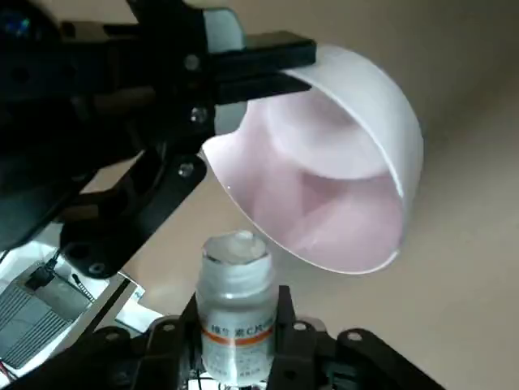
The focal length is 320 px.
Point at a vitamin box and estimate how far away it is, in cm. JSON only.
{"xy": [233, 313], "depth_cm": 11.3}
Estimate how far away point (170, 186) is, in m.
0.108
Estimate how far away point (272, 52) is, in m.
0.101
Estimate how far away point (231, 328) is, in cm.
11.4
